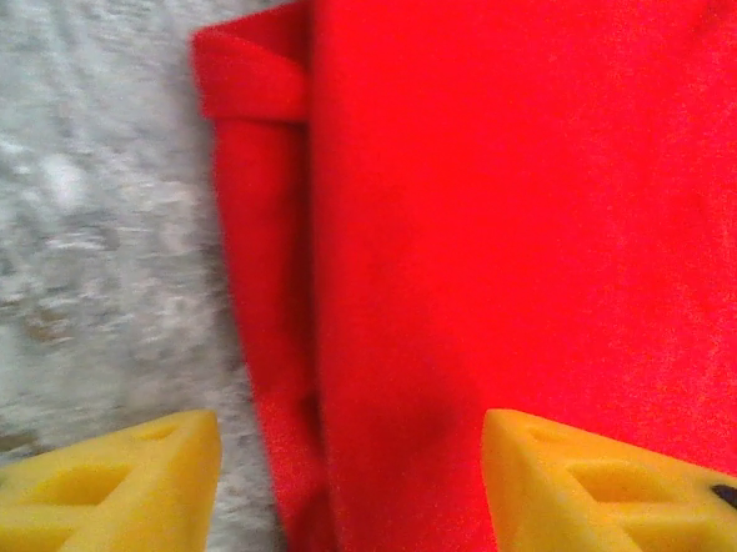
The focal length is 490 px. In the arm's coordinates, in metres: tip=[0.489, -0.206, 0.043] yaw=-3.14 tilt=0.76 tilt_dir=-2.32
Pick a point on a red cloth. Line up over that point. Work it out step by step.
Red cloth: pixel (477, 184)
Where the gripper would land: (330, 428)
Error right in the image: about 0.036 m
Error up in the image: about 0.053 m
Image right, in the arm's axes = (cos(yaw), sin(yaw)) = (cos(-3.14), sin(-3.14)) = (-1.000, -0.002)
Image up, in the arm's axes = (-sin(yaw), cos(yaw)) = (0.002, -1.000)
Move = error right * image right + error up * image up = 0.036 * (-1.000, -0.002) + 0.053 * (0.002, -1.000) = (-0.036, -0.053) m
Target = tip + move = (0.489, -0.206) + (-0.036, -0.053) = (0.453, -0.259) m
Length of the move = sqrt((-0.036)^2 + (-0.053)^2) = 0.064 m
Already lined up (within 0.02 m)? 0.064 >= 0.02, so no
